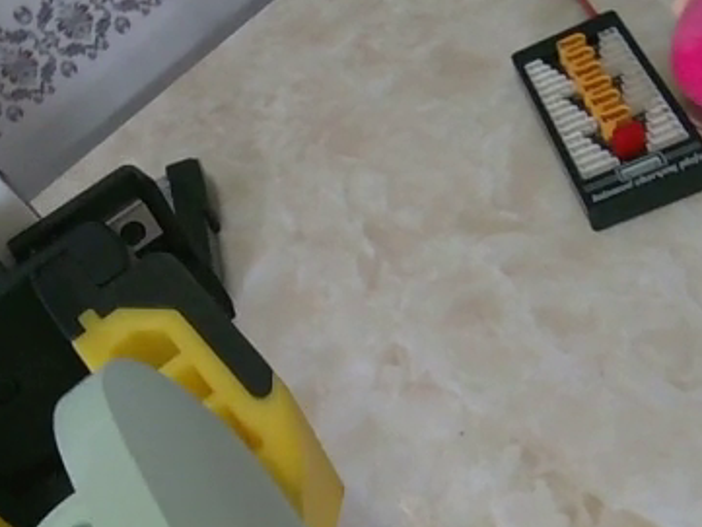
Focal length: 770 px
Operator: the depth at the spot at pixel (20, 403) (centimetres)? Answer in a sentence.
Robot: The estimated depth of the spot at pixel (20, 403) from the camera is 15.9 cm.
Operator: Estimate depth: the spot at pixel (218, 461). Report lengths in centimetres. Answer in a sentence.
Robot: Relative to the camera, the spot at pixel (218, 461) sits at a depth of 9.8 cm.
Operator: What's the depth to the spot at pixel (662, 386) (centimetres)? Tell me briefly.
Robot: The spot at pixel (662, 386) sits 35.4 cm from the camera.
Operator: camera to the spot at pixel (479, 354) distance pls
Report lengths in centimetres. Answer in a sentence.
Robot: The spot at pixel (479, 354) lies at roughly 40.0 cm from the camera.
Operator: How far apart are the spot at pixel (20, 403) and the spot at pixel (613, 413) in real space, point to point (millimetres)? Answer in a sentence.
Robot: The straight-line distance between the spot at pixel (20, 403) and the spot at pixel (613, 413) is 278 mm.
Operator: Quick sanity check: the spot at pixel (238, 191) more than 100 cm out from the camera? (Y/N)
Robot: N
